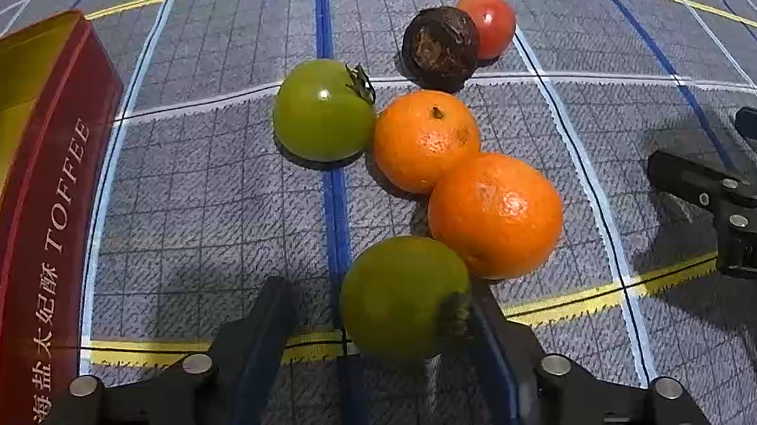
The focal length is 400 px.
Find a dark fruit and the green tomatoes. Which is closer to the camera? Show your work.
Dark fruit: at (440, 48), depth ≈ 15.7 cm
Green tomatoes: at (323, 118), depth ≈ 13.0 cm
Comparison: 13.0 < 15.7
Closer to the camera: green tomatoes
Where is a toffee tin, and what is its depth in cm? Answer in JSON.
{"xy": [47, 198], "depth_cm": 10.9}
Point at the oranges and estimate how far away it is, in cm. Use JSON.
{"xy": [494, 214], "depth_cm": 10.1}
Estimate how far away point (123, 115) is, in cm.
16.8
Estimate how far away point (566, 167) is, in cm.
15.3
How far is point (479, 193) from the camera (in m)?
0.104
